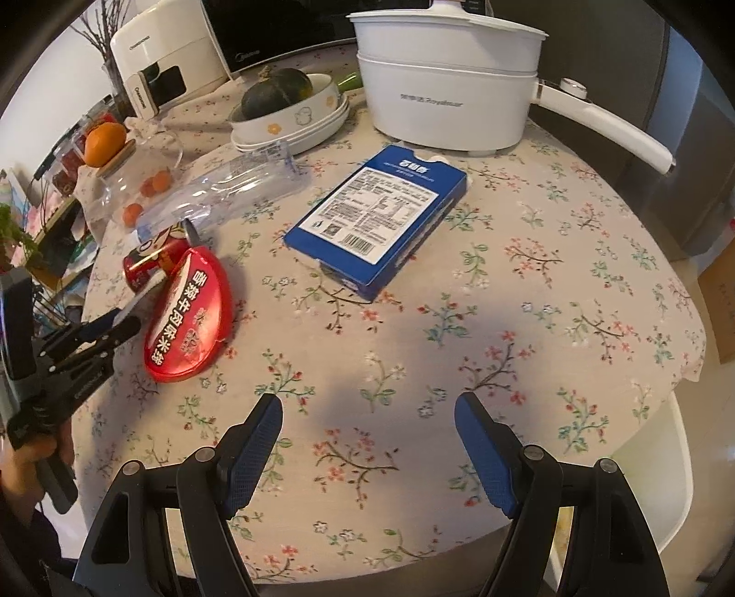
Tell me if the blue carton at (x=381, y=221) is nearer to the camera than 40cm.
yes
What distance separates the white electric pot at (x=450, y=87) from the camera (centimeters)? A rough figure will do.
20
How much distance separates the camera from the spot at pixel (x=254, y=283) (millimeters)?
237
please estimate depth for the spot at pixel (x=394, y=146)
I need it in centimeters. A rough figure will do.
26
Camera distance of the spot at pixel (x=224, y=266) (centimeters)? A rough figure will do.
25
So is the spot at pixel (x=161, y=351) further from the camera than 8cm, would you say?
yes
